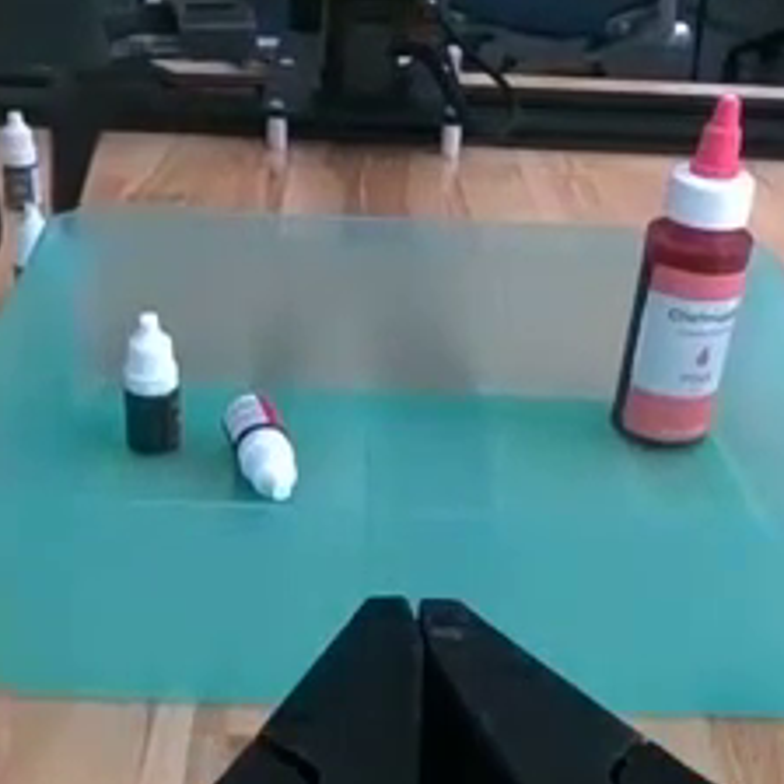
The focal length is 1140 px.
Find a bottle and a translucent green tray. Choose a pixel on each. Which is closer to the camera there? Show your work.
Bottle: at (698, 250), depth ≈ 36.9 cm
Translucent green tray: at (712, 572), depth ≈ 26.2 cm
Comparison: 26.2 < 36.9
Closer: translucent green tray
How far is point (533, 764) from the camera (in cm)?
7.0
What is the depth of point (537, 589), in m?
0.267
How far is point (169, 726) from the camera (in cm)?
28.9
